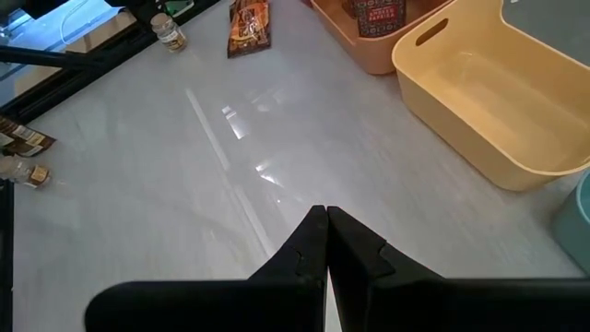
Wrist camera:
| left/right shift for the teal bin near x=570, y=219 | 20.7 centimeters right |
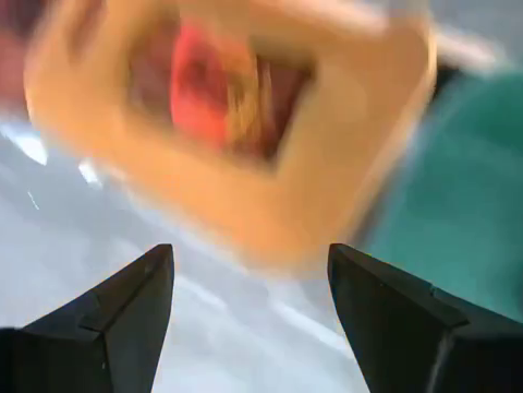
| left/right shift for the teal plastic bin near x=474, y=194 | 15.2 centimeters right |
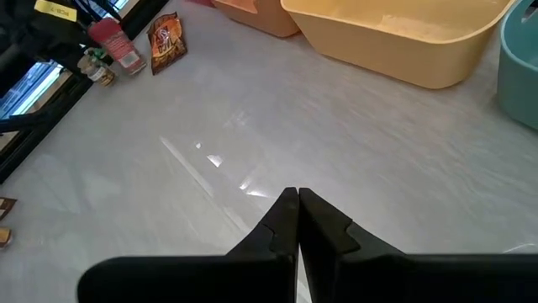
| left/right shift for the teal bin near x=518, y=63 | 14.1 centimeters right |
